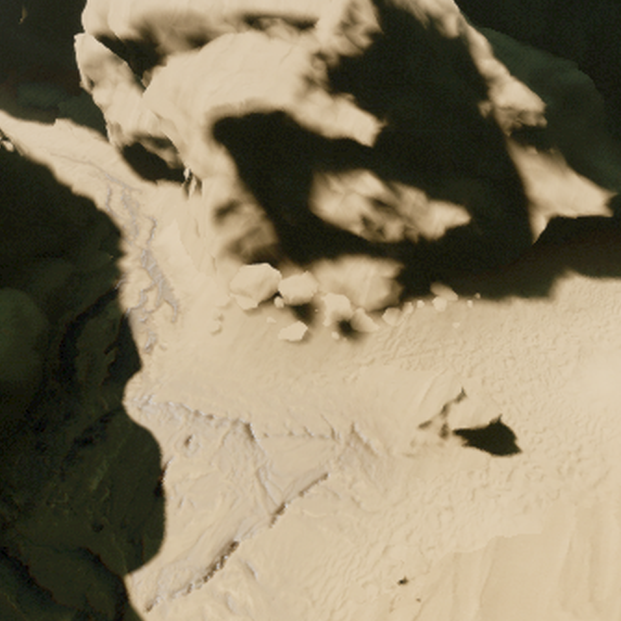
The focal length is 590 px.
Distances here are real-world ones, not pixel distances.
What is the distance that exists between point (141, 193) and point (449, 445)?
65.5ft

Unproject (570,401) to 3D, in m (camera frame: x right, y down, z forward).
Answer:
(9.23, 3.21, 20.02)

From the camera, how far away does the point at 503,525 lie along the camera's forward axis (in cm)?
1590

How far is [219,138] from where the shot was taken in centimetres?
2223

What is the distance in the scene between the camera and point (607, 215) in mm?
25163

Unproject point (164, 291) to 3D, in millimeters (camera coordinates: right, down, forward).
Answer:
(-5361, -707, 23214)

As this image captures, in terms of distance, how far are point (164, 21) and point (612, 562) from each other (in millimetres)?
23033

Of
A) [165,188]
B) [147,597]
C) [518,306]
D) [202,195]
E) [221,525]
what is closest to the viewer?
[147,597]

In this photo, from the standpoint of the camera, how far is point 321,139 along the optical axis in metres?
22.5

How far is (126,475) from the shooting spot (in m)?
17.3

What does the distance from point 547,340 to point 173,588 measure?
16023 millimetres

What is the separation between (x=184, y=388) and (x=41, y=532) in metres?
5.69

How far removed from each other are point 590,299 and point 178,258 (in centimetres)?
1742

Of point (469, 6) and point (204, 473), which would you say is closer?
point (204, 473)

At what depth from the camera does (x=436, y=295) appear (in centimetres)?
2339

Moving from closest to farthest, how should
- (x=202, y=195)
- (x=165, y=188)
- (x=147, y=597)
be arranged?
1. (x=147, y=597)
2. (x=202, y=195)
3. (x=165, y=188)

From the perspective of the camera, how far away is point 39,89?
37818mm

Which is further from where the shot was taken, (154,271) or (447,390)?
(154,271)

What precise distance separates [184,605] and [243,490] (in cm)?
331

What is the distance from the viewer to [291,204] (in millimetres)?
22341

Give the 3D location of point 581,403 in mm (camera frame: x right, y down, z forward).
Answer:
(9578, 3261, 19887)

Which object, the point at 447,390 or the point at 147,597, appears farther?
the point at 447,390

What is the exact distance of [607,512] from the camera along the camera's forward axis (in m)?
14.3
